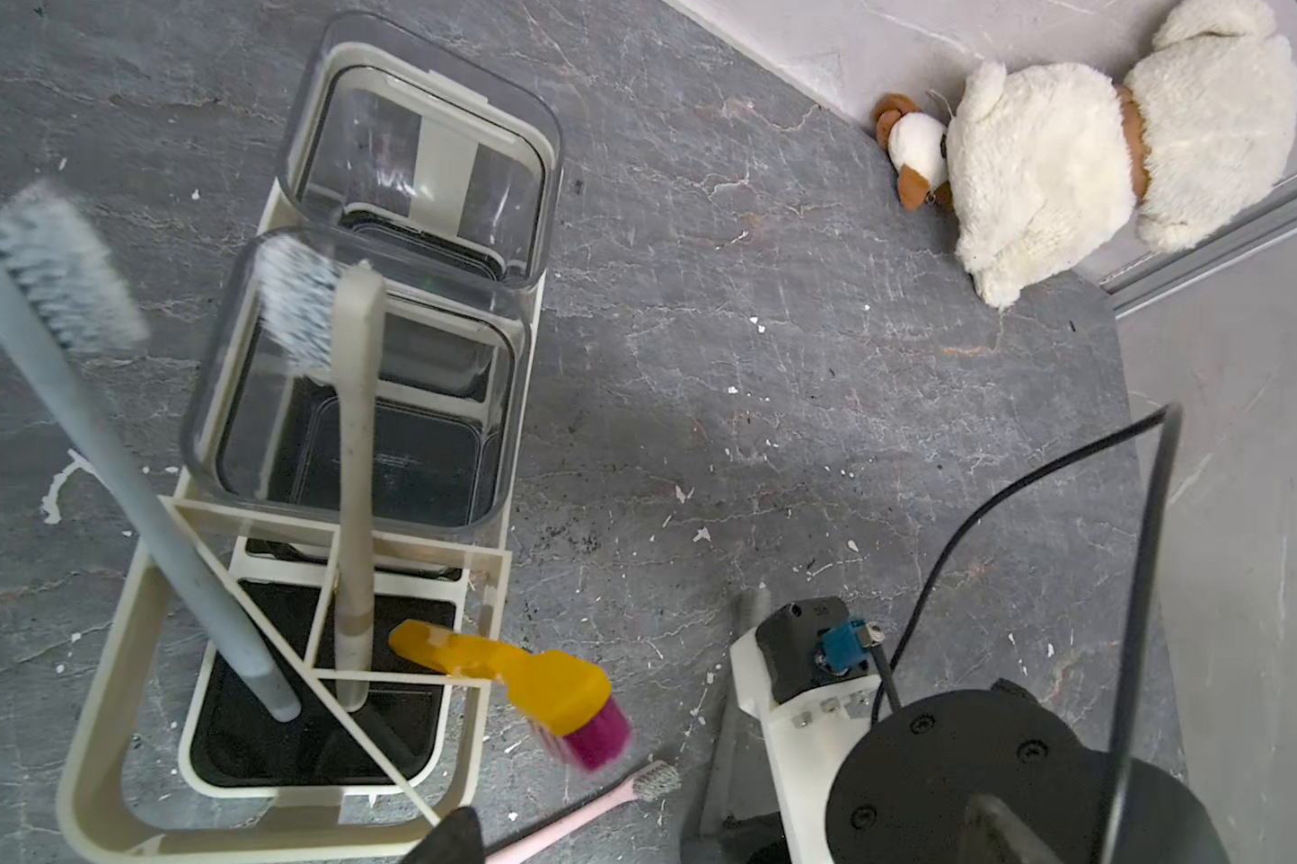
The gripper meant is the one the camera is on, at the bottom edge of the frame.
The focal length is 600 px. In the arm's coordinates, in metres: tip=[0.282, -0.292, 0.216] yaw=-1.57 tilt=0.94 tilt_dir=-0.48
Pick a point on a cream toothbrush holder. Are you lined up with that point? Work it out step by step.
Cream toothbrush holder: at (108, 733)
Spot straight below the gripper: (475, 768)
Error right in the image ≈ -0.097 m
Error up in the image ≈ 0.015 m
Image right, in the arm's axes = (cos(yaw), sin(yaw)) = (cos(-1.57), sin(-1.57)) = (0.001, -1.000)
Image up, in the arm's axes = (-sin(yaw), cos(yaw)) = (1.000, 0.001)
Move = error right × image right + error up × image up = -0.097 × (0.001, -1.000) + 0.015 × (1.000, 0.001) = (0.015, 0.097) m
Target = tip + move = (0.282, -0.292) + (0.015, 0.097) = (0.297, -0.195) m
Length of the move = √(0.015² + 0.097²) = 0.098 m
Lined up (within 0.02 m)? 0.098 ≥ 0.02, so no
